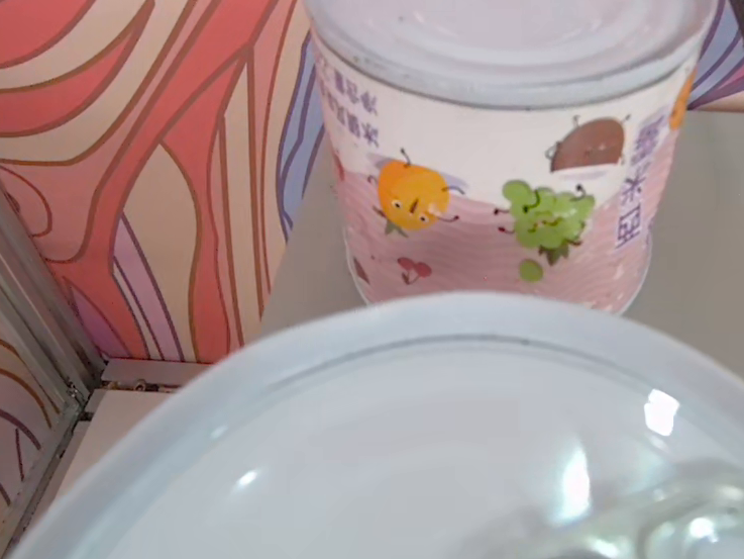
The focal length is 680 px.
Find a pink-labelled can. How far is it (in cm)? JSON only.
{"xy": [512, 14], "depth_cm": 12.0}
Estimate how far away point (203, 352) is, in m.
0.593
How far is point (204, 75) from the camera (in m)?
0.417
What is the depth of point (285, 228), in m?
0.496
